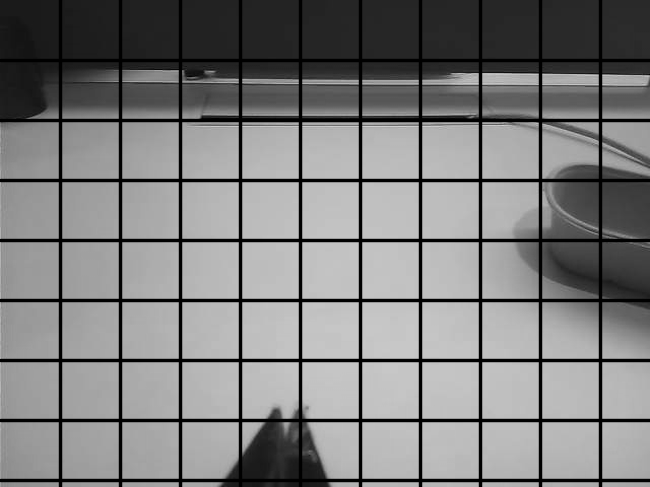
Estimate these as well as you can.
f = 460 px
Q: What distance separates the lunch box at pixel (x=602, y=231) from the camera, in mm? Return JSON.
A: {"value_mm": 297}
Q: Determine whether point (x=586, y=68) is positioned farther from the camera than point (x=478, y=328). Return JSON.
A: {"value": true}
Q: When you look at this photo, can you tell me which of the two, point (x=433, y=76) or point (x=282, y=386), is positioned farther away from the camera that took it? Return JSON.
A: {"value": "point (x=433, y=76)"}
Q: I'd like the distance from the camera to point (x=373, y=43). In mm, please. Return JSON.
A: {"value_mm": 631}
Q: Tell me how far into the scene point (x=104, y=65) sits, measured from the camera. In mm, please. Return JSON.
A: {"value_mm": 642}
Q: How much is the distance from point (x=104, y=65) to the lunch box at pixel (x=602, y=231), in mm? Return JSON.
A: {"value_mm": 645}
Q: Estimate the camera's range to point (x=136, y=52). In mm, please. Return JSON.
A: {"value_mm": 631}
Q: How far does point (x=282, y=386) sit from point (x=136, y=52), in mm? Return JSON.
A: {"value_mm": 564}
